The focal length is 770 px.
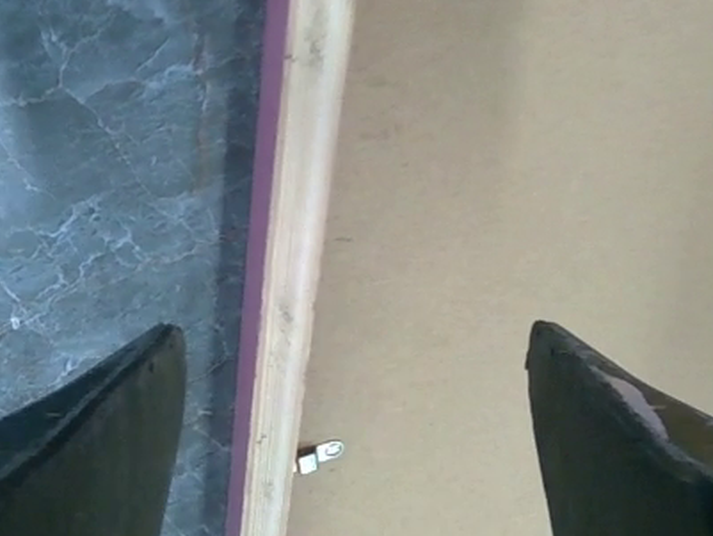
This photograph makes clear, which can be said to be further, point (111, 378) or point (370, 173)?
point (370, 173)

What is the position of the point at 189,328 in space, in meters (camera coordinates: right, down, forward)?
(-0.048, 0.017, 0.224)

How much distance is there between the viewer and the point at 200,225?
0.21m

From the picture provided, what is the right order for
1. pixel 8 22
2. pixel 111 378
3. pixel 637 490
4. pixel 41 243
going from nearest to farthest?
pixel 637 490 < pixel 111 378 < pixel 8 22 < pixel 41 243

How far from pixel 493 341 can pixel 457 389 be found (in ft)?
0.07

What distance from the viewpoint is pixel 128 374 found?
114mm

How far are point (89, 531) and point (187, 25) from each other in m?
0.12

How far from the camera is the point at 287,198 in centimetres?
19.9

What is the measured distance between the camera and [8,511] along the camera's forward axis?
75 mm

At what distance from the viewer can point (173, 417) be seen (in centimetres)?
13.9

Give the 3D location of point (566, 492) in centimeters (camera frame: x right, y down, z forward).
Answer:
(3.3, 3.5, 12.1)

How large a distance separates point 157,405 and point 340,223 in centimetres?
10.5

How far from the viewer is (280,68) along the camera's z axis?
0.18 meters

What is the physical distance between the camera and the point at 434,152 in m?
0.22

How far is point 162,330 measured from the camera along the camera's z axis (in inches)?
5.37

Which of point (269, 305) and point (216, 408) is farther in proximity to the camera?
point (216, 408)

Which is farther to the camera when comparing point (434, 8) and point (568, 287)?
point (568, 287)

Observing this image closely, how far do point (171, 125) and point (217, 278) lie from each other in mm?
48

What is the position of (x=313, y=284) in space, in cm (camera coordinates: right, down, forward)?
(-1.2, 0.4, 21.6)

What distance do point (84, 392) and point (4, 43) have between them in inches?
3.95

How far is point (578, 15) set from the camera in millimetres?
204

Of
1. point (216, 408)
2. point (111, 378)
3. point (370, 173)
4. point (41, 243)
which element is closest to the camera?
point (111, 378)

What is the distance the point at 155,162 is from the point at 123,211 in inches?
0.61
